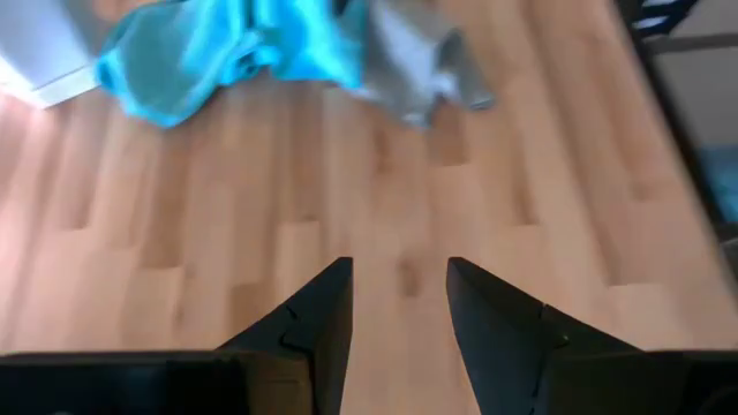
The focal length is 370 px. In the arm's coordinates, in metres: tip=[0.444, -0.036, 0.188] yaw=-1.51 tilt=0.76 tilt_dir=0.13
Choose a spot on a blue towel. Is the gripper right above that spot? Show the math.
Blue towel: pixel (186, 46)
Going straight down, the gripper lands at: (403, 336)
Gap right in the image ~ -0.212 m
Gap up in the image ~ 0.281 m
Image right, in the arm's axes = (cos(yaw), sin(yaw)) = (cos(-1.51), sin(-1.51)) = (0.061, -0.998)
Image up, in the arm's axes = (-sin(yaw), cos(yaw)) = (0.998, 0.061)
Move = gap right * image right + gap up * image up = -0.212 * (0.061, -0.998) + 0.281 * (0.998, 0.061) = (0.268, 0.229) m
Target = tip + move = (0.444, -0.036) + (0.268, 0.229) = (0.712, 0.193) m
Distance to move = sqrt(0.268**2 + 0.229**2) = 0.353 m
Lined up (within 0.02 m)? 0.353 >= 0.02, so no
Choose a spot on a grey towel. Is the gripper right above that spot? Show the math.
Grey towel: pixel (421, 68)
Going straight down, the gripper lands at: (403, 336)
Gap right in the image ~ 0.026 m
Gap up in the image ~ 0.238 m
Image right, in the arm's axes = (cos(yaw), sin(yaw)) = (cos(-1.51), sin(-1.51)) = (0.061, -0.998)
Image up, in the arm's axes = (-sin(yaw), cos(yaw)) = (0.998, 0.061)
Move = gap right * image right + gap up * image up = 0.026 * (0.061, -0.998) + 0.238 * (0.998, 0.061) = (0.239, -0.011) m
Target = tip + move = (0.444, -0.036) + (0.239, -0.011) = (0.683, -0.047) m
Distance to move = sqrt(0.239**2 + (-0.011)**2) = 0.239 m
Lined up (within 0.02 m)? 0.239 >= 0.02, so no
